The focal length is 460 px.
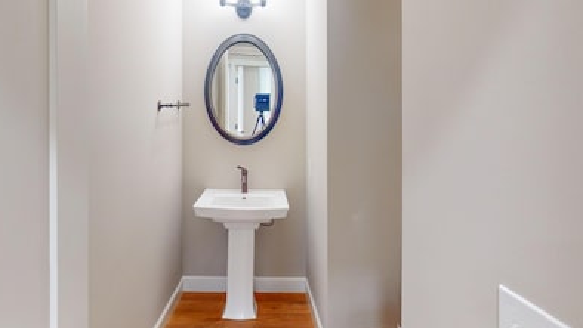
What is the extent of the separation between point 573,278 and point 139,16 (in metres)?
2.40

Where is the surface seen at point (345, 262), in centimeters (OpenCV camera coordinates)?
(29, 53, 244)

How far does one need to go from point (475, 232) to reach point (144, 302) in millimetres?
2054

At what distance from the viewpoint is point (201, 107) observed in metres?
3.72

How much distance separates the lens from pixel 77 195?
92 cm

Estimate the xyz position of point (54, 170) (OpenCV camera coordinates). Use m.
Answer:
(-0.44, 0.01, 0.81)

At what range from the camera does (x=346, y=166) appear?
2.48 meters

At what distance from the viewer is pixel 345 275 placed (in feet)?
8.01

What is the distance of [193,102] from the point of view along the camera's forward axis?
3.73m

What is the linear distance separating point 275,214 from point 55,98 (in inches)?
85.0

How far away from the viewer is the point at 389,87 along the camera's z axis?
2.50m

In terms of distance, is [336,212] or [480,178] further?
[336,212]

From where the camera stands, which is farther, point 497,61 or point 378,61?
point 378,61

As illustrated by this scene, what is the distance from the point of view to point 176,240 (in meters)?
3.46

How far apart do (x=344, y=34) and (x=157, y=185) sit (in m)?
1.42

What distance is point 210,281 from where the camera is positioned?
3691mm

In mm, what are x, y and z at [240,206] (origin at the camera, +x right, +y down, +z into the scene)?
(-375, 308, 3262)

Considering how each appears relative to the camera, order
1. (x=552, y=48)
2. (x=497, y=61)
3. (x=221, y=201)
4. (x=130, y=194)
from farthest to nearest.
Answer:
1. (x=221, y=201)
2. (x=130, y=194)
3. (x=497, y=61)
4. (x=552, y=48)

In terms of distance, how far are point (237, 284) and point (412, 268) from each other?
7.04 feet

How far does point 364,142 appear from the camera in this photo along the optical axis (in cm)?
248

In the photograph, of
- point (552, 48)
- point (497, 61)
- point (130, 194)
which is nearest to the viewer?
point (552, 48)

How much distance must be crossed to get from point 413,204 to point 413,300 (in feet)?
0.80
